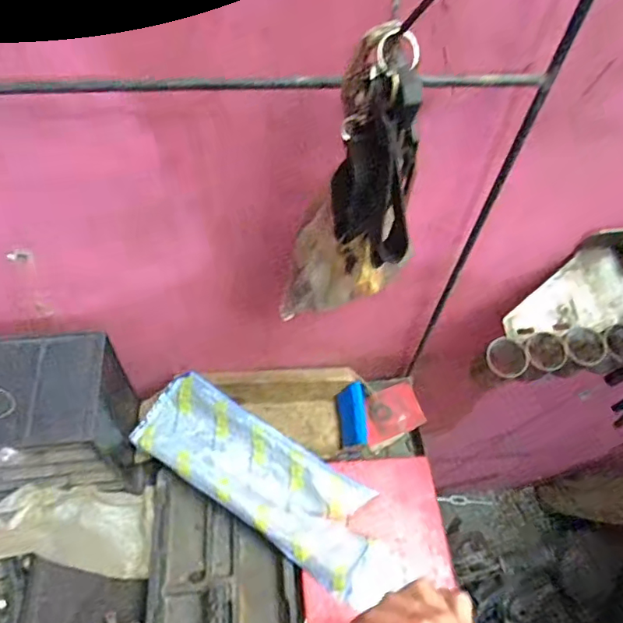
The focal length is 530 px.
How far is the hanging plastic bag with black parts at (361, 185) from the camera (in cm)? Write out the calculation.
Edges: (398, 20), (313, 311)
Physical size ≈ 21.4 cm
Size in pixels = √((398 − 313)² + (311 − 20)²) = 303 px
Depth = focal length × physical size / size in pixels = 530 × 21.4 / 303 = 37.4 cm
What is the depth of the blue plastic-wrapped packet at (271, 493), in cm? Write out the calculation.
Edges: (159, 394), (409, 583)
Physical size ≈ 37.0 cm
Size in pixels = √((409 − 159)² + (583 − 394)²) = 313 px
Depth = focal length × physical size / size in pixels = 530 × 37.0 / 313 = 62.7 cm
